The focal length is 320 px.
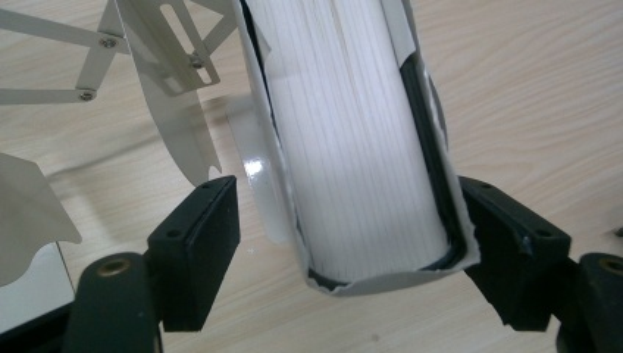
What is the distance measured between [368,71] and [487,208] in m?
0.04

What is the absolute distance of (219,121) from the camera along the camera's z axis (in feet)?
0.94

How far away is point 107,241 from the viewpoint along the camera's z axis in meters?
0.26

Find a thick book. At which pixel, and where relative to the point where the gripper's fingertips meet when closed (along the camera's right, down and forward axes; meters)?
[353, 138], offset (0.000, -0.017, -0.037)

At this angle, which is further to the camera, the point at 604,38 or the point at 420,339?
the point at 604,38

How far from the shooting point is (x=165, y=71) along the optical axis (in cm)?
20.1

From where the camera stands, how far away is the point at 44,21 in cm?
15.2

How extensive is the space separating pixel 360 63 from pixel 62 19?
339 mm

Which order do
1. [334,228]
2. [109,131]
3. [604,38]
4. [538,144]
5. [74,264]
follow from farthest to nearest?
[604,38], [538,144], [109,131], [74,264], [334,228]

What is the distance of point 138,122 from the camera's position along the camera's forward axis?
282 mm

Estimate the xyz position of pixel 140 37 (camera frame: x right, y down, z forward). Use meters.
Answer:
(-0.092, -0.074, 0.169)

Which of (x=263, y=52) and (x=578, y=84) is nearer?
(x=263, y=52)

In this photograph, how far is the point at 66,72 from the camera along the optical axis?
0.28 metres

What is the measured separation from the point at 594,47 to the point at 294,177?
0.43 metres

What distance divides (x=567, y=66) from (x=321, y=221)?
393mm

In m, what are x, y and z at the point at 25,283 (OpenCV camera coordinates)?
(-0.227, 0.084, 0.252)

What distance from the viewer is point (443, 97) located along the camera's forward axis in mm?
312

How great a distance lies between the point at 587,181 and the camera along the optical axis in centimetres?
31.3
